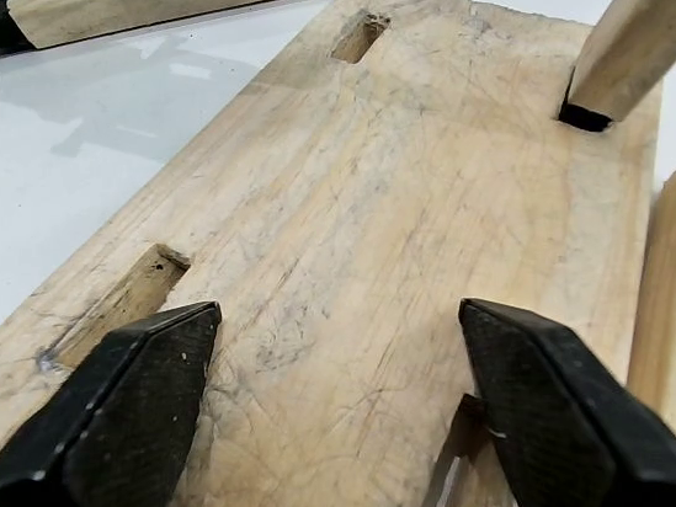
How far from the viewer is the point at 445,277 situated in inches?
4.16

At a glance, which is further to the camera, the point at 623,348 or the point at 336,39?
the point at 336,39

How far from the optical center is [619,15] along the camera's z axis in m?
0.113

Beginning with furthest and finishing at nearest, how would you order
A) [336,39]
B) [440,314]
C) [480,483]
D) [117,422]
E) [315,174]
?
[336,39] > [315,174] > [440,314] > [480,483] > [117,422]

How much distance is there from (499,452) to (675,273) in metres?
0.077

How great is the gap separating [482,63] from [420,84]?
0.028 m

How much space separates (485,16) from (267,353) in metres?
0.171

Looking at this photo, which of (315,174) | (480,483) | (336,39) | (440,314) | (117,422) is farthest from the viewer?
(336,39)

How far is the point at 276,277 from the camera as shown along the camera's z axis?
0.104 meters

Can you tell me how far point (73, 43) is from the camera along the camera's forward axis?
0.695ft

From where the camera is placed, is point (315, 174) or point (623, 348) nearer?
point (623, 348)

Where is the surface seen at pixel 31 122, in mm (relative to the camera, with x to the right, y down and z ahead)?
(-139, -59, 177)

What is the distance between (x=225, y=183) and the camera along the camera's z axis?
0.401 feet

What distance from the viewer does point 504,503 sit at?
0.075 meters

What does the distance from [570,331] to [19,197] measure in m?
0.191

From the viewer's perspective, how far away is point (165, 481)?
0.224 feet

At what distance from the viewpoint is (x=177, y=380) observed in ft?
0.251

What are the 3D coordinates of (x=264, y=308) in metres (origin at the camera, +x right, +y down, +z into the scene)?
(-0.020, 0.015, 0.099)

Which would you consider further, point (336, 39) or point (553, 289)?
point (336, 39)

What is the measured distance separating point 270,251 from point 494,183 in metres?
0.074

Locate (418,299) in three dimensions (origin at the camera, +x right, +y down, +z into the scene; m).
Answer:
(0.022, 0.013, 0.102)

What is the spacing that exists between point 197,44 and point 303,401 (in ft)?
0.646

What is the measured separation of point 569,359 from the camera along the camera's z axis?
6.1 cm
